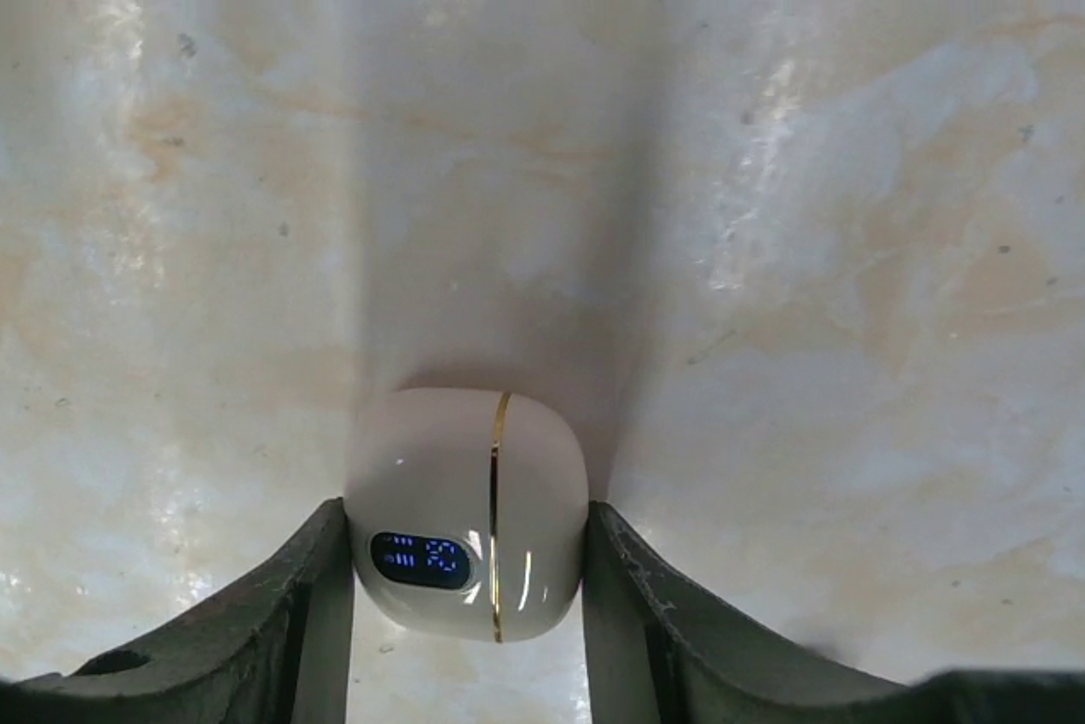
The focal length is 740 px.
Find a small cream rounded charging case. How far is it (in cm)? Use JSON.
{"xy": [466, 494], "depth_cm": 12.5}
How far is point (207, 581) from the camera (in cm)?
17.4
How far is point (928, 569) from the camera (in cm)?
15.4
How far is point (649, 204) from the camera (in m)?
0.118
